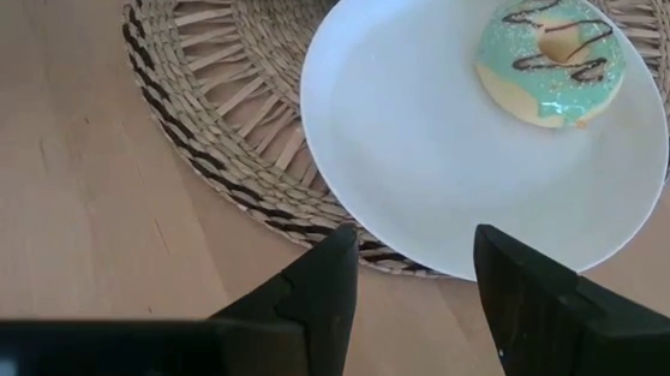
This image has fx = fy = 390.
With the white plate @ (396, 124) as the reference, is the green donut @ (551, 41) to its left or right in the image? -> right
If the gripper has to reach the white plate @ (396, 124), which way should it move vertically in the image, up or down? -> up
In screen terms, is the white plate @ (396, 124) up or down from the green donut @ (551, 41)? -> down
